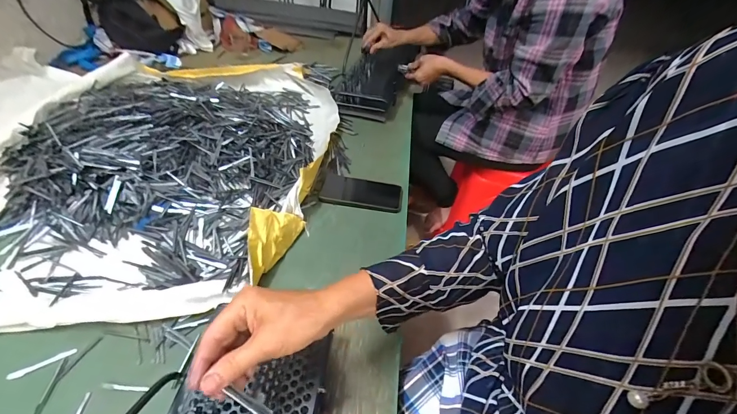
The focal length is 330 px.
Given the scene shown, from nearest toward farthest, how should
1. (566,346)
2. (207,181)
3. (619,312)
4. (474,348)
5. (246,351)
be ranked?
(619,312)
(566,346)
(246,351)
(474,348)
(207,181)

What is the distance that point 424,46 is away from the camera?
1178 mm

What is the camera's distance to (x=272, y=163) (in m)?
0.700

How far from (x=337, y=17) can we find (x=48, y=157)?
3.917ft

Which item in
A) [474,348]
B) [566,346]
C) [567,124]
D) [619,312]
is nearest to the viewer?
[619,312]

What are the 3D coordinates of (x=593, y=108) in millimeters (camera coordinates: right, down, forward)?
(177, -78, 263)

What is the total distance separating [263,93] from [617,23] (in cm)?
89.5

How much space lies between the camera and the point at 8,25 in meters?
0.911

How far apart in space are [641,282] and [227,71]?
103.5cm

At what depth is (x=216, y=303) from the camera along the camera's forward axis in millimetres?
480

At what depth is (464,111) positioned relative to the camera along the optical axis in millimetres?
1031

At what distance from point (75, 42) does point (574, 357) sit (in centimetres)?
152.5

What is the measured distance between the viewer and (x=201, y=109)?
2.384ft

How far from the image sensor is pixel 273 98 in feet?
3.149

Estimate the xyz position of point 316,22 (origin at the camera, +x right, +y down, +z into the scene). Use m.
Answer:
(-0.226, -0.802, 1.450)

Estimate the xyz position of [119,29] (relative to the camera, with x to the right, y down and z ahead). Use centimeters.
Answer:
(-82.8, -59.1, 111.3)

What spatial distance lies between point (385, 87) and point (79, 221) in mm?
759

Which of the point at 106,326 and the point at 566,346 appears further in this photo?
the point at 106,326

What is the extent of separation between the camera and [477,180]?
3.540 ft

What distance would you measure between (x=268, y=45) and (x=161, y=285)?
3.466 ft

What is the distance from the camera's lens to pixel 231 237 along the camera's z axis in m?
0.561

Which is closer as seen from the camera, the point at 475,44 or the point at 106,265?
the point at 106,265
